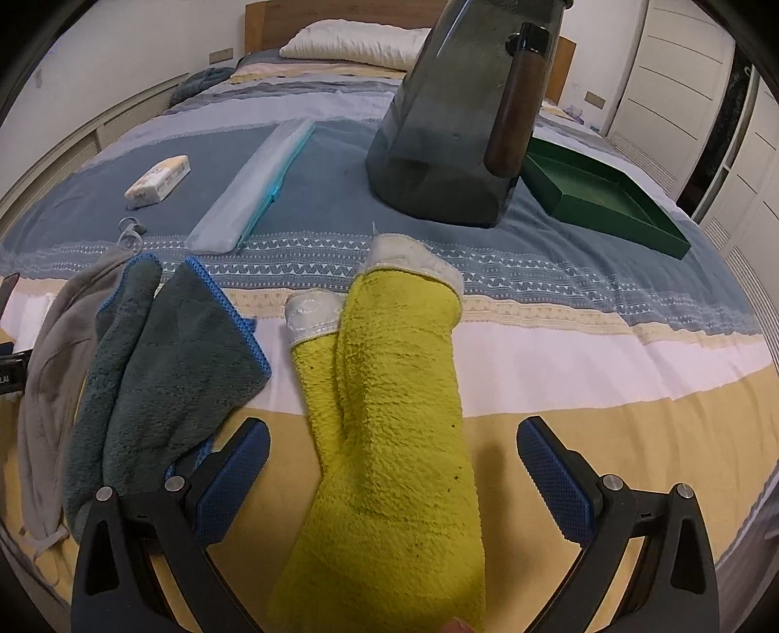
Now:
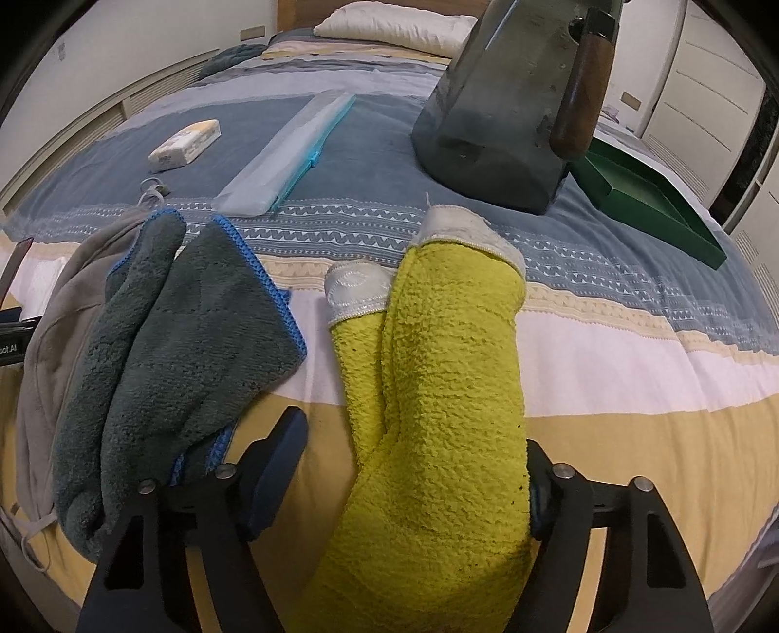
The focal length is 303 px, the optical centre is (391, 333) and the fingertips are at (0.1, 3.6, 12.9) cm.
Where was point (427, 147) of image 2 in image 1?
[379, 174]
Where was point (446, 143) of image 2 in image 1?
[395, 169]
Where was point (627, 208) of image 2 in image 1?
[581, 210]
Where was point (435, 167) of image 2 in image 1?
[387, 193]
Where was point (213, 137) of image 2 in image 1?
[183, 172]
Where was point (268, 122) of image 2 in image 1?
[235, 155]
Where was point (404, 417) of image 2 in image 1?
[358, 423]
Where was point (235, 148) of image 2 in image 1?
[204, 183]
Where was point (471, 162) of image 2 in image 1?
[418, 186]
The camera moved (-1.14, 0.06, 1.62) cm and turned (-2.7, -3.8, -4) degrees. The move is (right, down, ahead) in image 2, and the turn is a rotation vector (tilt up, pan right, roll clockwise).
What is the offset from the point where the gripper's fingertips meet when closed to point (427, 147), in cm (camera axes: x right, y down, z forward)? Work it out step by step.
Match in image 1: (379, 174)
Lens distortion: too large to triangulate
Depth by eye ~ 16.0 cm
Right of the camera ~ 2.2 cm
Down from the camera ~ -11.4 cm
From the fingertips = (right, down, depth) - fingertips = (2.2, -11.4, 16.0) - (0.1, 3.6, 12.9) = (2.1, -15.0, 3.1) cm
Between the fingers? no
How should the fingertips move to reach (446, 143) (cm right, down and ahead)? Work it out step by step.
Match in image 1: (395, 169)
Lens distortion: too large to triangulate
Depth by eye ~ 14.4 cm
Right of the camera ~ 3.1 cm
Down from the camera ~ -10.7 cm
From the fingertips = (right, down, depth) - fingertips = (3.1, -10.7, 14.4) - (0.1, 3.6, 12.9) = (3.0, -14.3, 1.5) cm
Between the fingers? no
